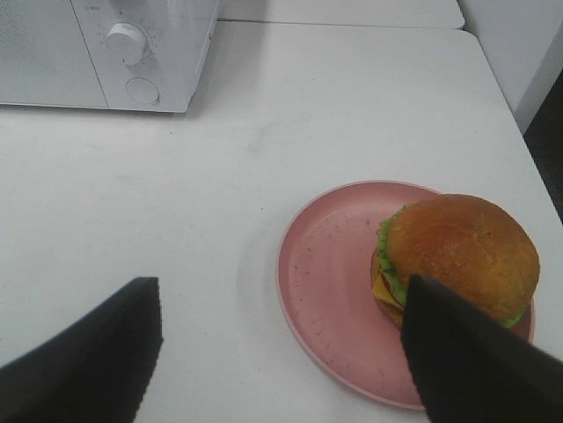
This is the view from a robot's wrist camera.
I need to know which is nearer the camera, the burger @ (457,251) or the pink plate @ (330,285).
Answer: the burger
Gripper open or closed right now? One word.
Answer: Open
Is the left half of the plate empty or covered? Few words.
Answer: Empty, nothing on it
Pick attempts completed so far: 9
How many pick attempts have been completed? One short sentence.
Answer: 9 pick attempts have been completed.
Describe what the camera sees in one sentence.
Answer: A burger sits on the right side of a pink plate on a white surface, with a grey panel with round features at the top left and two dark, blurry gripper fingers at the bottom.
